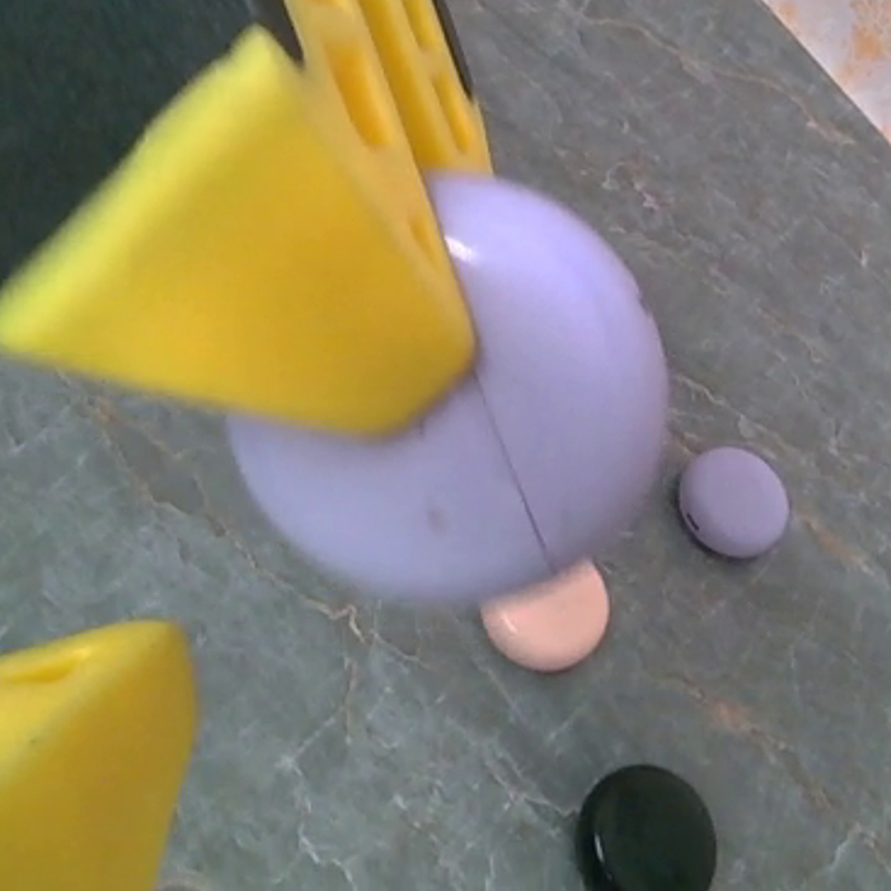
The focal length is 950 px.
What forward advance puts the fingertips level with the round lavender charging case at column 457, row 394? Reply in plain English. The forward distance from the fingertips along the approach axis to the round lavender charging case at column 457, row 394 is 1.4 cm.
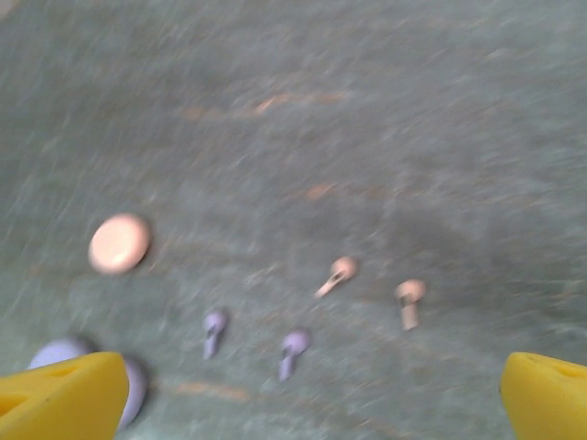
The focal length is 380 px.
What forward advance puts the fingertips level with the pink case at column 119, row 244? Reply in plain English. The forward distance from the fingertips along the approach axis to the pink case at column 119, row 244 is 20.7 cm.
